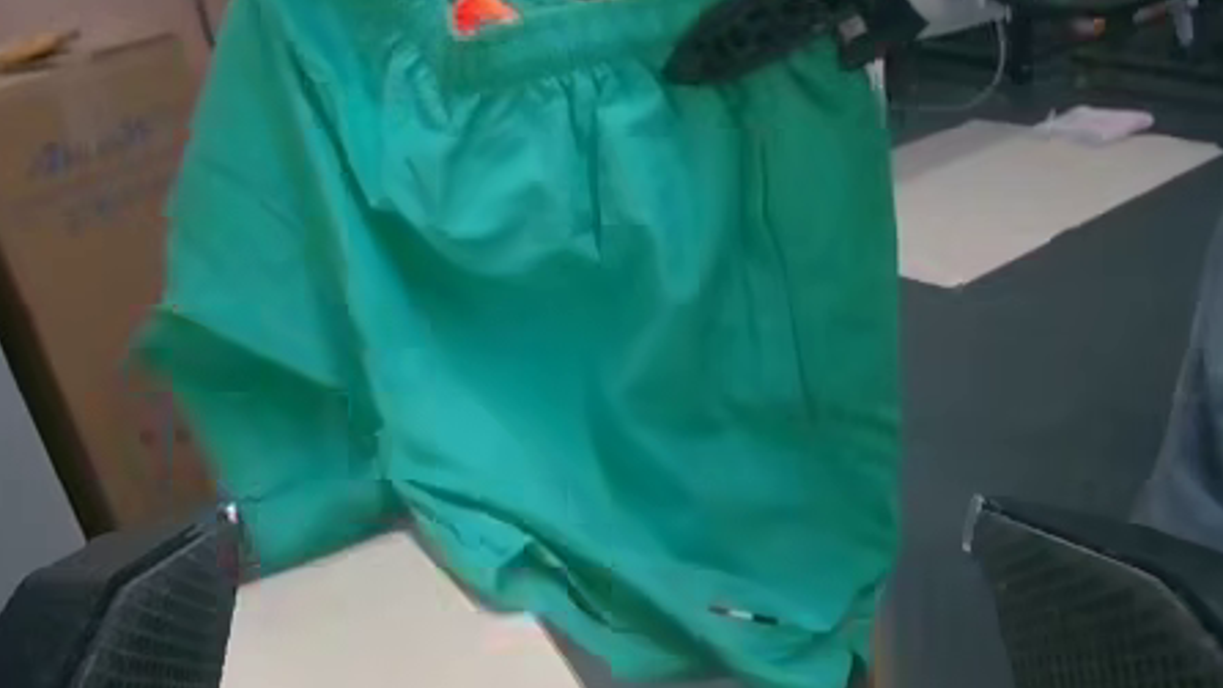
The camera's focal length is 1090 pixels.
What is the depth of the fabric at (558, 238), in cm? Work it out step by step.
Actual size ≈ 24.7 cm
Edges: (491, 601), (603, 0)
Size in the image = √((603 − 491)² + (601 − 0)²) = 611 px
Distance = focal length × actual size / size in the image = 1090 × 24.7 / 611 = 44.1 cm
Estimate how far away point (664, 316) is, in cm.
43.9
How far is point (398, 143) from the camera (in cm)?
43.0
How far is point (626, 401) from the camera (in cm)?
46.2
